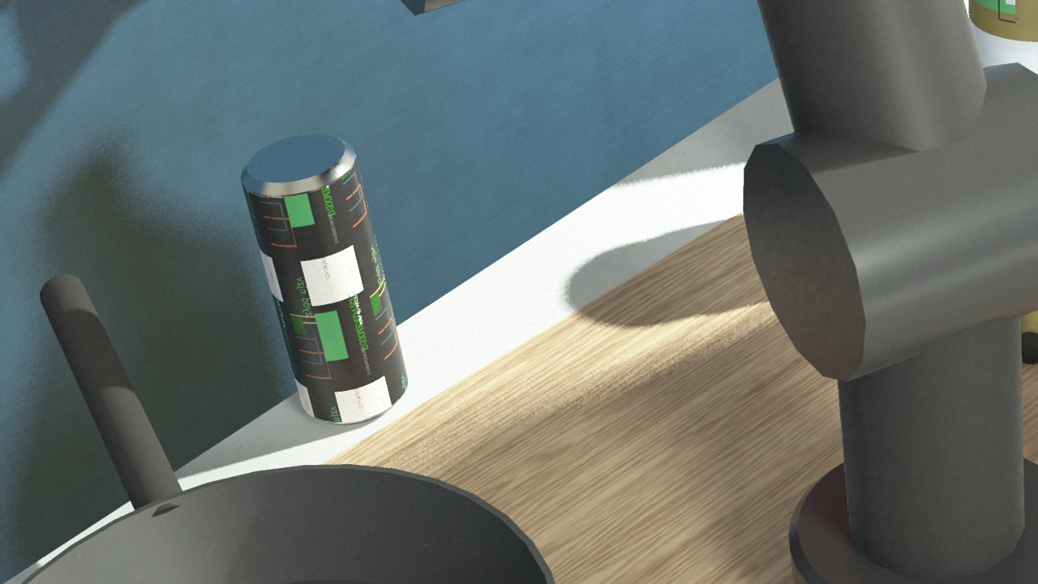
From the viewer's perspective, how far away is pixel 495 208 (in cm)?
135.7

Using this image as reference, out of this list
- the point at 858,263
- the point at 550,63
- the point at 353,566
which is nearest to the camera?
the point at 858,263

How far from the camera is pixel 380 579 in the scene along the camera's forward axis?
2.552ft

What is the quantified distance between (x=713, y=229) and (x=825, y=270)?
1.233ft

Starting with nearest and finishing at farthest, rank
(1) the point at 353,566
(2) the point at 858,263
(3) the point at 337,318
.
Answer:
(2) the point at 858,263
(1) the point at 353,566
(3) the point at 337,318

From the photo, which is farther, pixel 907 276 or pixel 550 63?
pixel 550 63

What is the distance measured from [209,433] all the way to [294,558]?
45.2 cm

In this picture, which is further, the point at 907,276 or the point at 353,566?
the point at 353,566

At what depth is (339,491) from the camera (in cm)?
78.2

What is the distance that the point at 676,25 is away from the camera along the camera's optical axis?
1442 millimetres

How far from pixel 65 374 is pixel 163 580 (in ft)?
1.249

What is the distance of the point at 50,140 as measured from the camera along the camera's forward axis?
1.076m

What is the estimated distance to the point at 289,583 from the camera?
0.788m

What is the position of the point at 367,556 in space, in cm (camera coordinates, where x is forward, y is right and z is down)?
(77.9, -6.4, 11.2)

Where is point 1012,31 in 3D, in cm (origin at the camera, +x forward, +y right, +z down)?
(102.3, 27.3, -14.4)

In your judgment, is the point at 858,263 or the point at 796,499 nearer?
the point at 858,263

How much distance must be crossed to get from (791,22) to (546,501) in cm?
28.4

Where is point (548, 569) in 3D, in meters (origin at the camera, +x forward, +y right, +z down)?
(0.706, 0.011, 0.106)

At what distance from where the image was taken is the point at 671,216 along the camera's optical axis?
100.3 centimetres

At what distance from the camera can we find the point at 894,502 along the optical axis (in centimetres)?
66.9

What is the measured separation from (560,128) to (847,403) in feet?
2.424

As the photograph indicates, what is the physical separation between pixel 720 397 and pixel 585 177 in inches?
22.76

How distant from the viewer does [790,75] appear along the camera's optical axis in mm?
619
